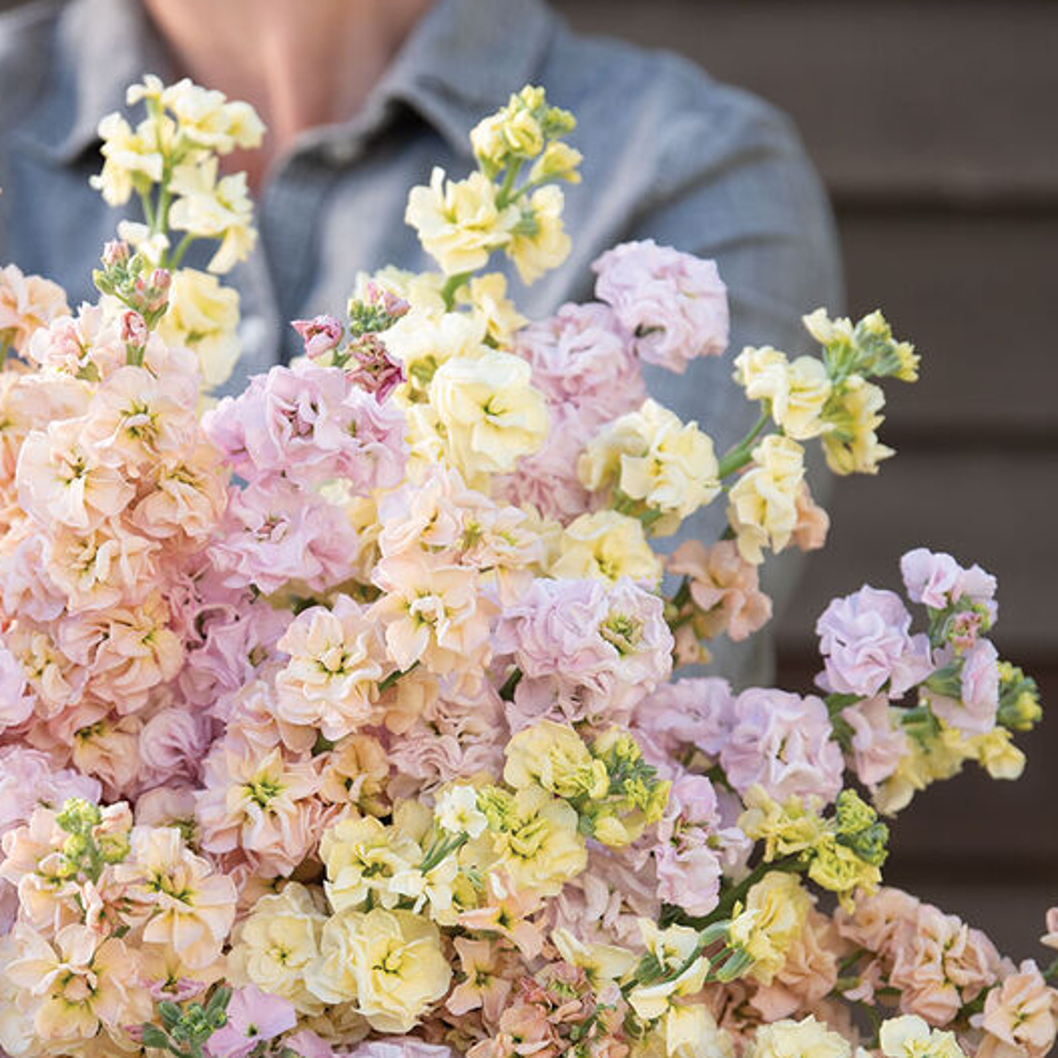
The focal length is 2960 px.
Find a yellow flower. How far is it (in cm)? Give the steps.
Pixel: (280, 946)
Opposite edges: (276, 992), (286, 884)
Size in pixels = √((286 - 276)² + (992 - 884)²) = 108 px
Physical size ≈ 3.8 cm
Distance from the camera = focal length · physical size / size in pixels = 2960 · 3.8 / 108 = 104.1 cm
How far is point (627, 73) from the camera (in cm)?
153.4
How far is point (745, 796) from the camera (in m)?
1.081
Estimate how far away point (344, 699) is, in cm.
100.9
